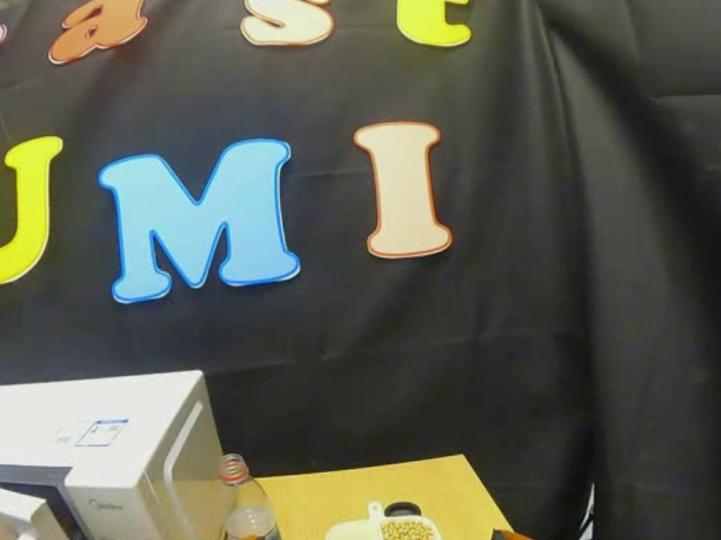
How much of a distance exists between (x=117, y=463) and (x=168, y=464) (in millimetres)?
67

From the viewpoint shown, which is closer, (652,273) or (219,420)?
(652,273)

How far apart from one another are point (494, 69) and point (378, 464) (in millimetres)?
969

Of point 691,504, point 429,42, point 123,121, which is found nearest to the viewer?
point 691,504

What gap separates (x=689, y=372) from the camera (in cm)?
54.0

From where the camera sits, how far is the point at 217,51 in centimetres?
75.3

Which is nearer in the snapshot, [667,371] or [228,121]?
[667,371]

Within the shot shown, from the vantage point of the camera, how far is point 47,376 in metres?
0.67

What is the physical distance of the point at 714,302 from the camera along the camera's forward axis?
0.51 m

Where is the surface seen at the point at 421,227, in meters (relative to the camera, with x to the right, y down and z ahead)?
(0.110, -0.090, 0.810)

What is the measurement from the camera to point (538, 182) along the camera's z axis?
2.718ft

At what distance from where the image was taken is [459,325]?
80.8 centimetres

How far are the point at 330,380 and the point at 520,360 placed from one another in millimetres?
384

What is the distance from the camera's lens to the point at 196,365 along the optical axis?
2.395ft

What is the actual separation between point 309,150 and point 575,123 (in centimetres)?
53.1

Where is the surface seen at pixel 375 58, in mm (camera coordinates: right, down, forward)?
(25, -499, 811)

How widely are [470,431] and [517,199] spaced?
1.770 ft

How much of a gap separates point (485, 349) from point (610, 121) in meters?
0.57

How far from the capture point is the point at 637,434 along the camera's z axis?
60.9 cm

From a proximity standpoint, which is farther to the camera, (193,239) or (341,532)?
(193,239)

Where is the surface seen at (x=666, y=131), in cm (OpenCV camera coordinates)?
(48.8, -29.5, 57.1)

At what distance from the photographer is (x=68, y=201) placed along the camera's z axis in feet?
2.27

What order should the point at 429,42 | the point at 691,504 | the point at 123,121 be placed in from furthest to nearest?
1. the point at 429,42
2. the point at 123,121
3. the point at 691,504
